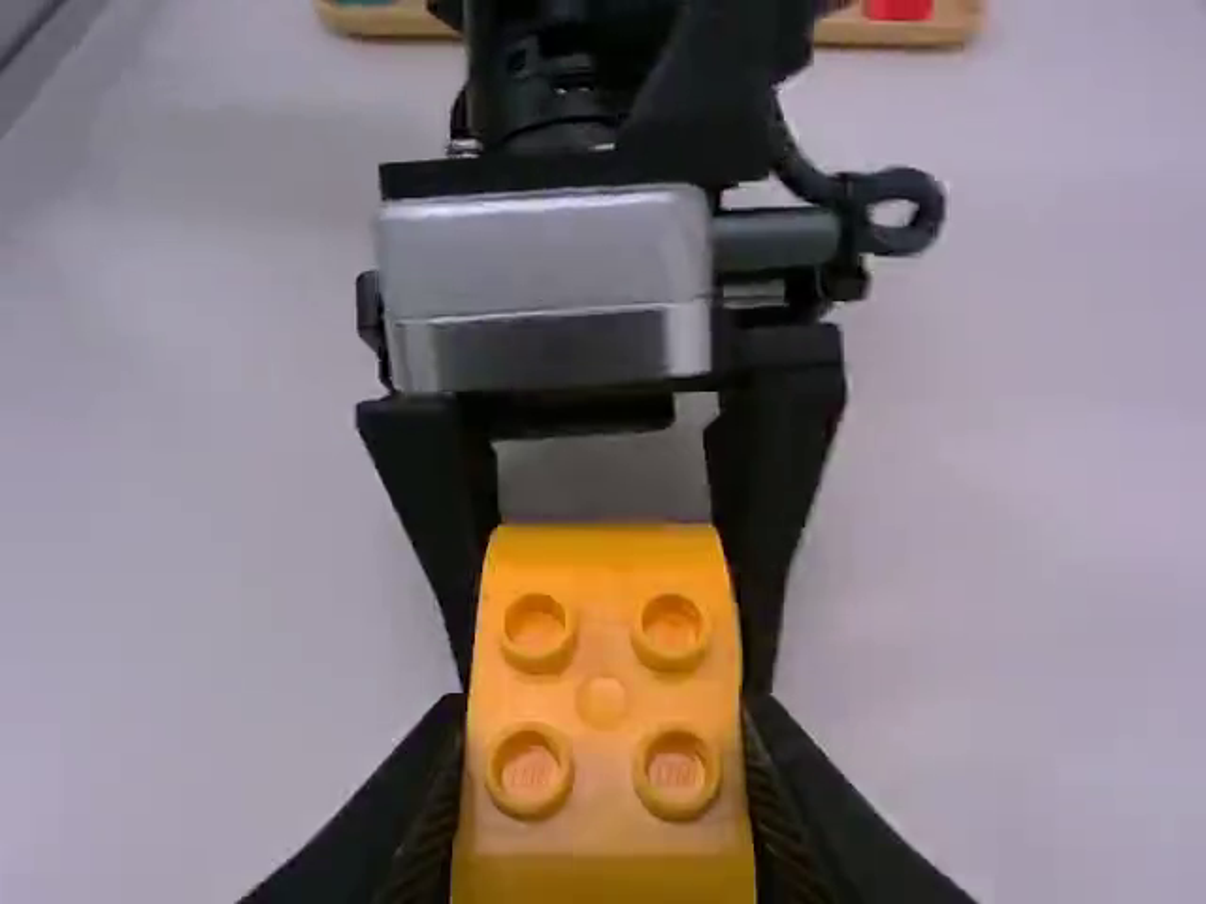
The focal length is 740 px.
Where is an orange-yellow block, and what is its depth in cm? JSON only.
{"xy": [605, 767], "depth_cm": 8.1}
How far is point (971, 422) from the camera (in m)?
0.25
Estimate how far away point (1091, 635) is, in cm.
20.3
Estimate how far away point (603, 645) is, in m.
0.09
